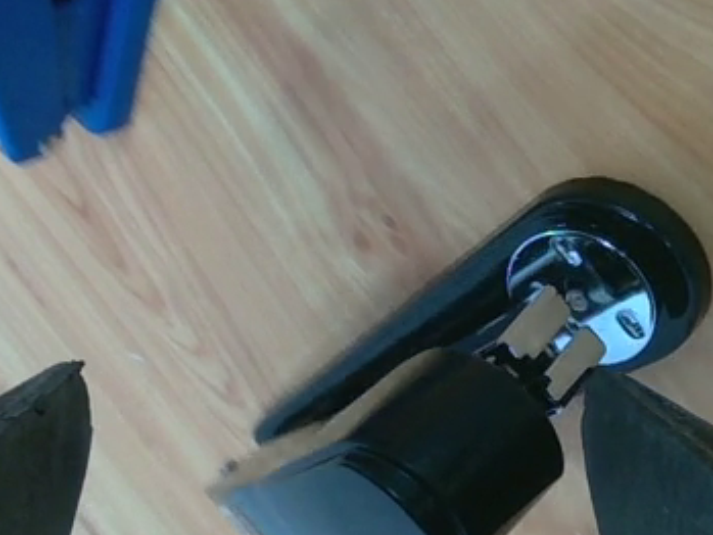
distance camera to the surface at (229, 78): 20 cm
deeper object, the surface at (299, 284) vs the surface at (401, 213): The surface at (299, 284)
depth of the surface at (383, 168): 19 cm
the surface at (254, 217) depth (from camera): 22 cm
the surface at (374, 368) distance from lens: 20 cm
